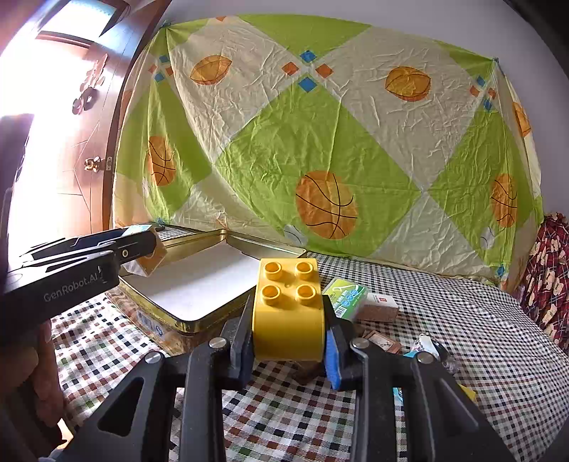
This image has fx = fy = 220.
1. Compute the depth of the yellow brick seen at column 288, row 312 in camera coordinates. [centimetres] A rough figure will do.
9 cm
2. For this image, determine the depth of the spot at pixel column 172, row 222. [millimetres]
593 mm
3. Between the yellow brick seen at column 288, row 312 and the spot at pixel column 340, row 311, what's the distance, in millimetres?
161 mm
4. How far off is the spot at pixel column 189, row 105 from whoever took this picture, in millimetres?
499 mm
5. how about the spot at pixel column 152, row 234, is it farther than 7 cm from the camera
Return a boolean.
True
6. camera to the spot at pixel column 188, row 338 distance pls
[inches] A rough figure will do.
6 in
